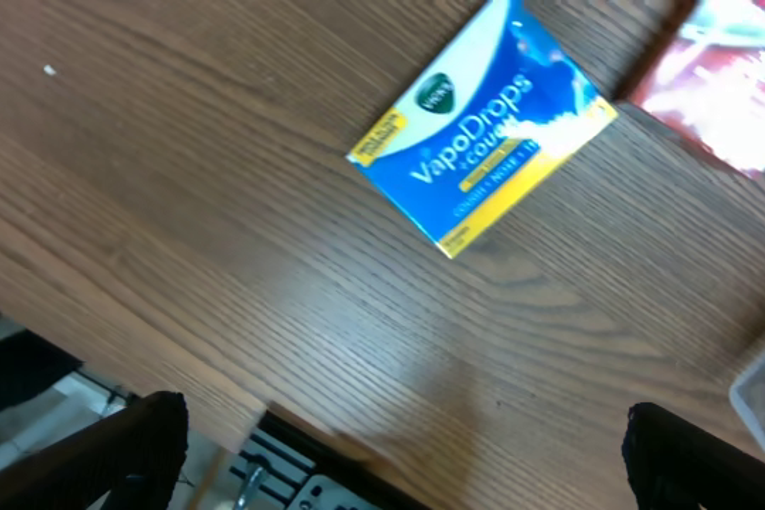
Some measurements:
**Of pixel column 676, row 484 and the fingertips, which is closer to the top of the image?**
the fingertips

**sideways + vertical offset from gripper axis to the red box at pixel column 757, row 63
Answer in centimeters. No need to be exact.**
right: 16; up: 6

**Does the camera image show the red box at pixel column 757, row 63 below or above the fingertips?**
above

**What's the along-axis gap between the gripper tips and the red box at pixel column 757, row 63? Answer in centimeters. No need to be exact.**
15

